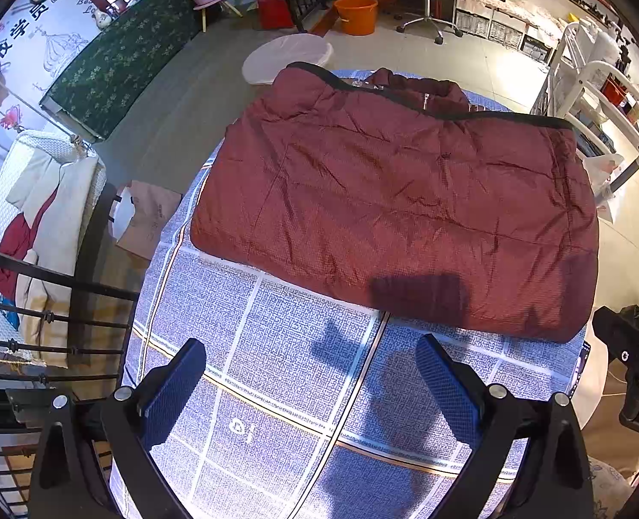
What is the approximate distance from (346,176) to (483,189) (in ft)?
0.46

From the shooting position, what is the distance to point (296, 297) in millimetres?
310

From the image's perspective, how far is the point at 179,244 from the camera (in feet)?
1.18

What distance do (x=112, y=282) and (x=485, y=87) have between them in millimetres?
2279

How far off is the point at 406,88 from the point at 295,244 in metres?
0.29

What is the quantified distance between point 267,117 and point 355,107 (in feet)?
0.34

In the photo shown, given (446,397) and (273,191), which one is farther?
(273,191)

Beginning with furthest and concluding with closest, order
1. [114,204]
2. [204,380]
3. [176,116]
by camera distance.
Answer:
[176,116] → [114,204] → [204,380]

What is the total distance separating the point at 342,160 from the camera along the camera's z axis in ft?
0.84

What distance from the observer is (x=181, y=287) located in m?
0.34

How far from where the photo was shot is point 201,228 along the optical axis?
0.27 m

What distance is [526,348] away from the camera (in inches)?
8.69

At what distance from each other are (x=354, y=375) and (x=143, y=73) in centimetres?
250.9

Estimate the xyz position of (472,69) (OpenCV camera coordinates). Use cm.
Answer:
(98.2, -119.6, 111.1)

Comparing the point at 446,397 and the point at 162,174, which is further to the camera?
the point at 162,174

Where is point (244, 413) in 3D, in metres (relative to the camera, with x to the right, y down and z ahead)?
(-0.094, 0.197, 0.283)

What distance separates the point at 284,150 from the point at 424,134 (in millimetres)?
157

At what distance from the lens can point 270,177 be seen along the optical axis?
0.26 meters

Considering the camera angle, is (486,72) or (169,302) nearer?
(169,302)

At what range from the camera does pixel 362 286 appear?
0.24 m

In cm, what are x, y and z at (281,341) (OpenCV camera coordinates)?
(-4.4, 9.6, 29.7)

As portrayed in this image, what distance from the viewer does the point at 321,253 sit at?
0.797 ft

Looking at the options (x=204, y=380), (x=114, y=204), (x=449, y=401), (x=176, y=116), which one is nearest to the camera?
(x=449, y=401)
